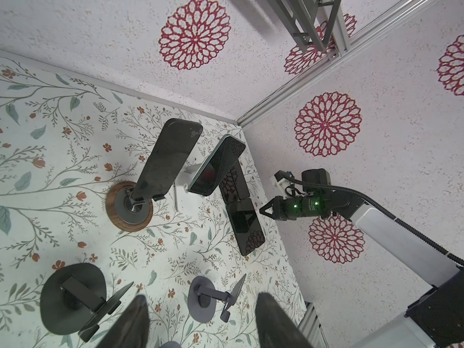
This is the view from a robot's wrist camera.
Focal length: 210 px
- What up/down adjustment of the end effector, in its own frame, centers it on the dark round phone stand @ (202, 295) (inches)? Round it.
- The up/down move of the end effector in its own frame that lines it up with the dark round phone stand @ (202, 295) is 12 inches down.
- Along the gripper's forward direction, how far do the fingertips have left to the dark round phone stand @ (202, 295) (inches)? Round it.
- Only counting the approach direction, the dark round phone stand @ (202, 295) is forward of the fingertip plane by 9 inches.
